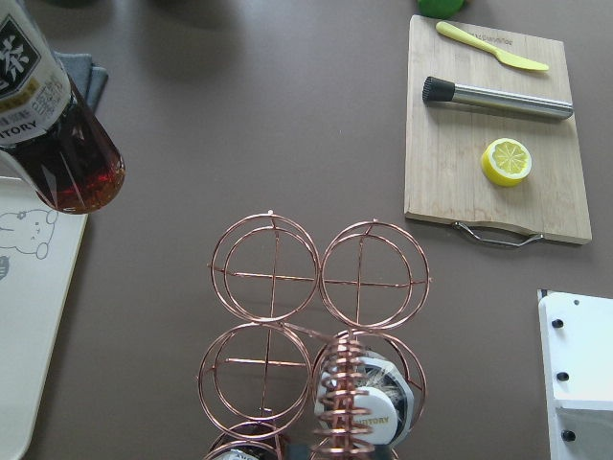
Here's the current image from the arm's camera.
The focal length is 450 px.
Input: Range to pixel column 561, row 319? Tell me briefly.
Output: 0.513 m.
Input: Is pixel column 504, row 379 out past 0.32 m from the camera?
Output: Yes.
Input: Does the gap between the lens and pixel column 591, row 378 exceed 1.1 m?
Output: No.
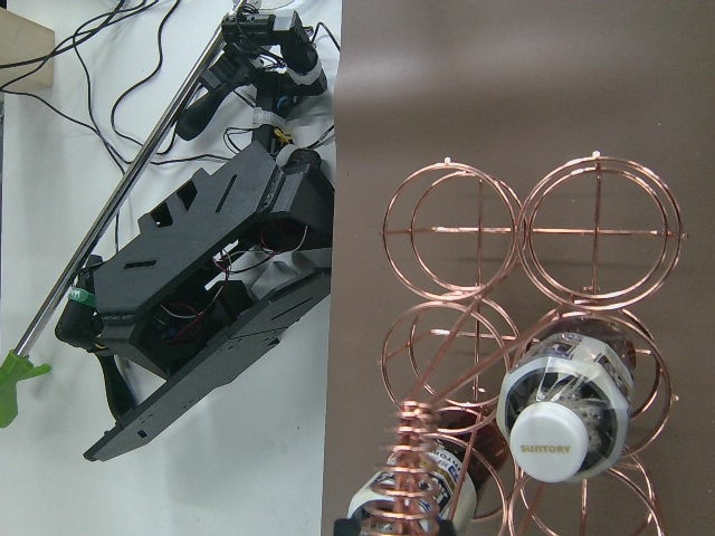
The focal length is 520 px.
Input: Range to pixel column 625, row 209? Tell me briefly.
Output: 0.422 m.
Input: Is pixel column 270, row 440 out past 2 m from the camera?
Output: No.
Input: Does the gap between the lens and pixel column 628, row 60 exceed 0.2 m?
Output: Yes.
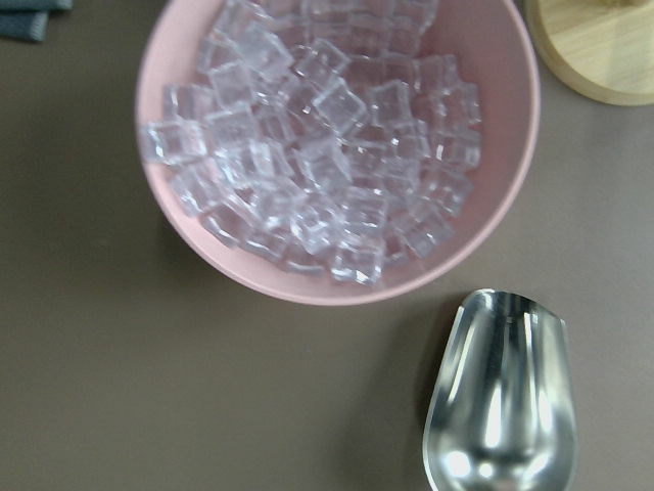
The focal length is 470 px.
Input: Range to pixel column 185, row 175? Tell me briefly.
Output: 0.275 m.
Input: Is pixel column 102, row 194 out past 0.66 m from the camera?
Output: No.
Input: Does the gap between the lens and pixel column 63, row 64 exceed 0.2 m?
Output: Yes.
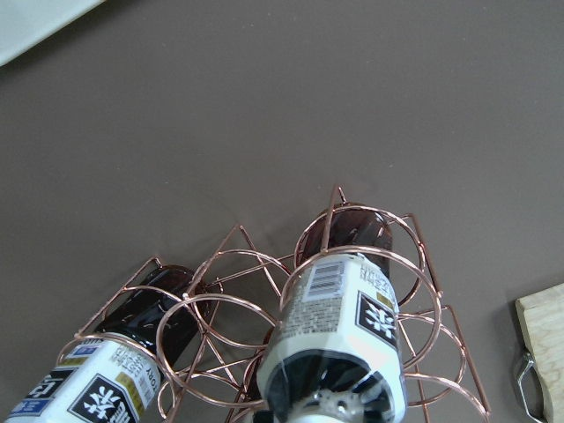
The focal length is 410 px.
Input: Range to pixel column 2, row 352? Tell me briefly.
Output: 0.408 m.
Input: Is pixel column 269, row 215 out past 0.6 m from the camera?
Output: No.
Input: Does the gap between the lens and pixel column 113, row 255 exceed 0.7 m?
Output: No.
